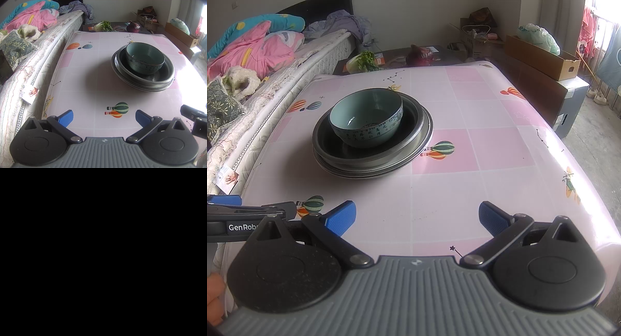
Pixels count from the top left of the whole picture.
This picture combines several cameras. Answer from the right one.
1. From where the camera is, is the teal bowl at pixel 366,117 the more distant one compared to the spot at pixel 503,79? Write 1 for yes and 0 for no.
0
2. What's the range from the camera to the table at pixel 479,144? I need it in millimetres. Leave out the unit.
311
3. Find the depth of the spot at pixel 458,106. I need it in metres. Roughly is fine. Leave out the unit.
0.39
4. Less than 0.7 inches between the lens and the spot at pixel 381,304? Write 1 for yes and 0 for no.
0
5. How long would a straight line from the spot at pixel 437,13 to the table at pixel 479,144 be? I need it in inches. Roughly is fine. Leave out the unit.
70
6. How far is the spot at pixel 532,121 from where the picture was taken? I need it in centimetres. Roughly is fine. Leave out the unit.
35
